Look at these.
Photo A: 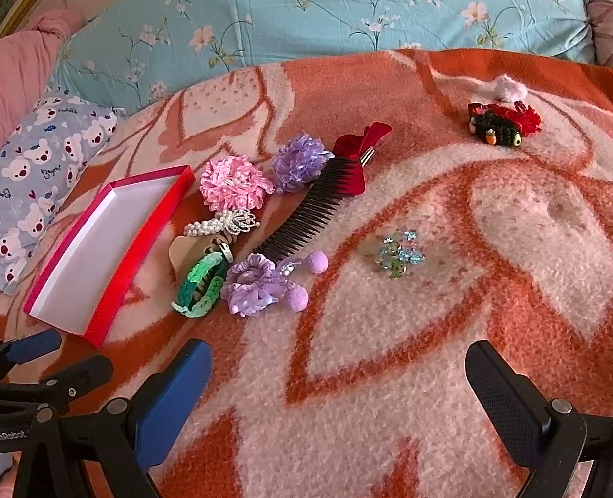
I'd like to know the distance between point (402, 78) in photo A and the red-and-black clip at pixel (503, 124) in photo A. 245 millimeters.
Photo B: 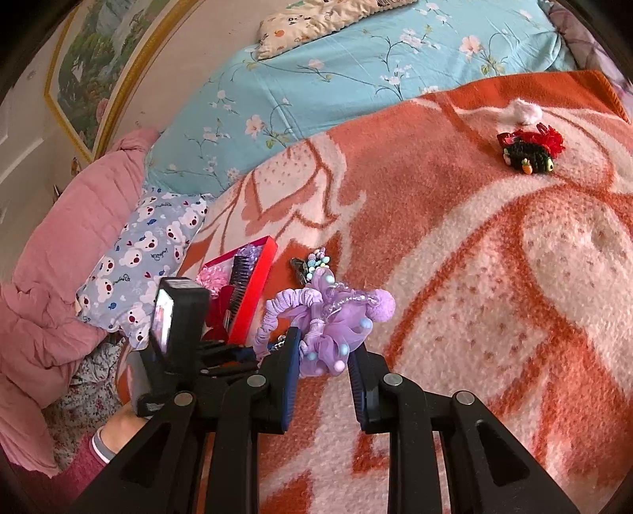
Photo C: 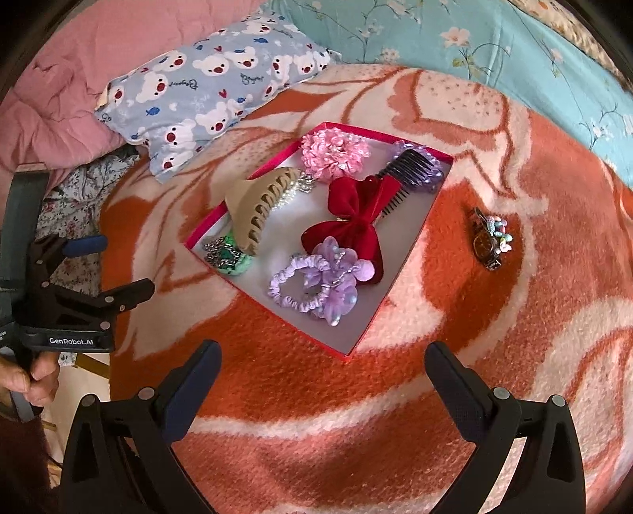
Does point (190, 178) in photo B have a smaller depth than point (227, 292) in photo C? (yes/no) No.
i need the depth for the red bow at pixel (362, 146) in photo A 329 millimeters.
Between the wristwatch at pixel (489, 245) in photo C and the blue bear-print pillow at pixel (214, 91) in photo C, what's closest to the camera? The wristwatch.
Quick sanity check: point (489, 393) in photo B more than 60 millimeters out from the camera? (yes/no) Yes.
